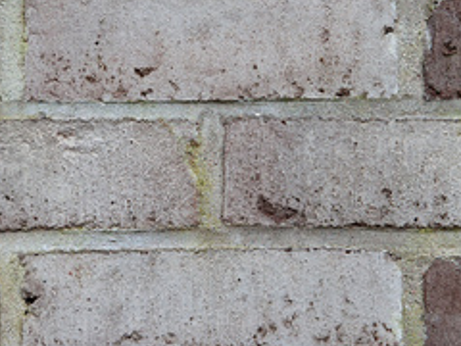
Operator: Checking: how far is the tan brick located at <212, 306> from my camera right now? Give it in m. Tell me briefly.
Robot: Close to 0.772 m.
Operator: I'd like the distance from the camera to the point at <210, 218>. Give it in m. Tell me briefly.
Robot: Estimated at 0.771 m.
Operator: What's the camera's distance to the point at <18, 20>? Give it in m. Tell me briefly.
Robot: Depth: 0.768 m.
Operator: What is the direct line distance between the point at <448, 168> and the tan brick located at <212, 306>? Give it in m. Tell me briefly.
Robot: Estimated: 0.156 m.
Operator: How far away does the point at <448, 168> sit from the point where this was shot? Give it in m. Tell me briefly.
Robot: 0.772 m.
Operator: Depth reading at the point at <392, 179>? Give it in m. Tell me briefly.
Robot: It's 0.772 m away.
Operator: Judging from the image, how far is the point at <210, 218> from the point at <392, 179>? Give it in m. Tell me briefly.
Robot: Around 0.106 m, point to point.
